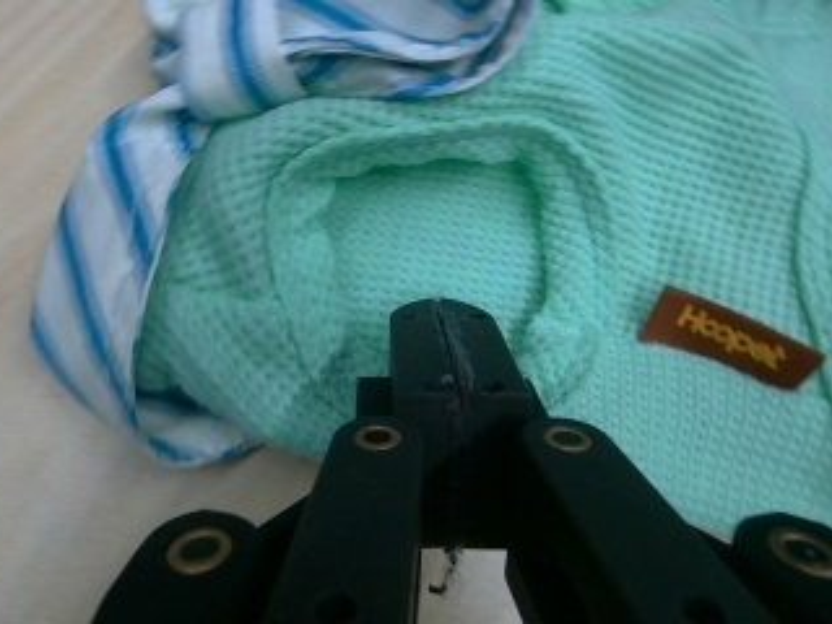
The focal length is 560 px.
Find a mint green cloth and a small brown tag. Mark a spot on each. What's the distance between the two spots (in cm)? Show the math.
Mint green cloth: at (661, 170), depth: about 15.2 cm
Small brown tag: at (692, 323), depth: about 14.7 cm
Gap across the image: about 4.2 cm
Depth gap = 15.2 - 14.7 = 0.5 cm
Straight-line distance = sqrt(gap across the image^2 + depth gap^2) = sqrt(4.2^2 + 0.5^2) = 4.2 cm
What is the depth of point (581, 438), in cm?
7.2
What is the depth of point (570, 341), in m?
0.13
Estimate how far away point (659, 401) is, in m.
0.14
